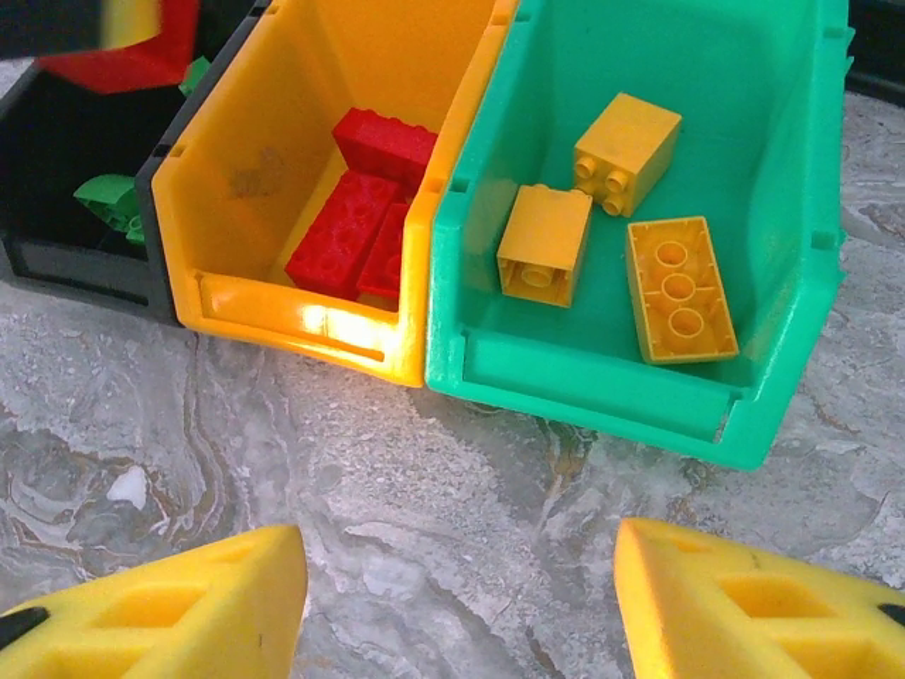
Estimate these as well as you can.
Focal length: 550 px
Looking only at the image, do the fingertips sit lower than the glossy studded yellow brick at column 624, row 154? yes
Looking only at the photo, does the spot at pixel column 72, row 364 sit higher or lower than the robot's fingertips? higher
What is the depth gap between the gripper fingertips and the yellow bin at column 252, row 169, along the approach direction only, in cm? 19.9 centimeters
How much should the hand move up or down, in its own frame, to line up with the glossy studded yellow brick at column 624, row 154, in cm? 4.3 centimeters up
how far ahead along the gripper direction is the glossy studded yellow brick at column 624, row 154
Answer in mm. 181 millimeters
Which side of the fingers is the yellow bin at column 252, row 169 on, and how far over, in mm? 95 millimeters left
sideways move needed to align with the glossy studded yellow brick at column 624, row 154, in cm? 7.3 centimeters right
